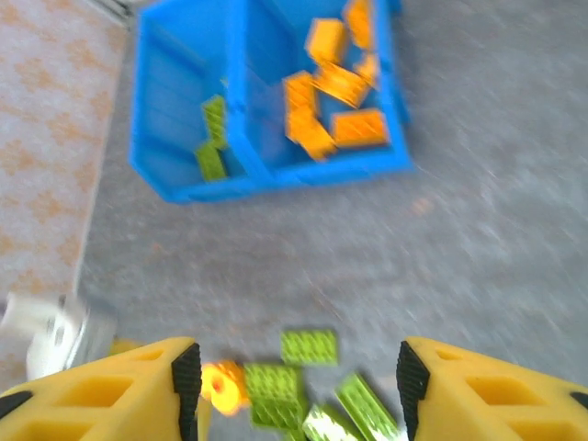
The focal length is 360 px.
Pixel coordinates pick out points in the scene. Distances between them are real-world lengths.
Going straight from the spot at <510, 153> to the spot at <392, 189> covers 114 millimeters.
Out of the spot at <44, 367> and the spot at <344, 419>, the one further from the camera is the spot at <344, 419>.
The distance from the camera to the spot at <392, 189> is 383 millimeters.
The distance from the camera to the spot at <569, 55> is 327 millimeters.
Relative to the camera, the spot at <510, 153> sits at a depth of 337 millimeters.
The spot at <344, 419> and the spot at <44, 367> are 277 millimeters apart.
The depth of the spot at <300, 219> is 429 millimeters.
